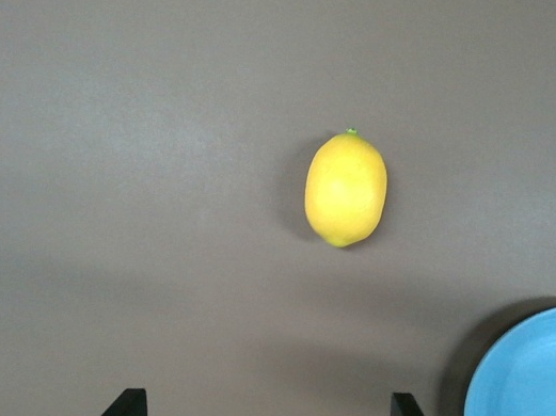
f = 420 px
Judging from the image, the lemon near (x=346, y=192) is about 3.6 in long.
The lemon near (x=346, y=192) measures 2.4 in across.
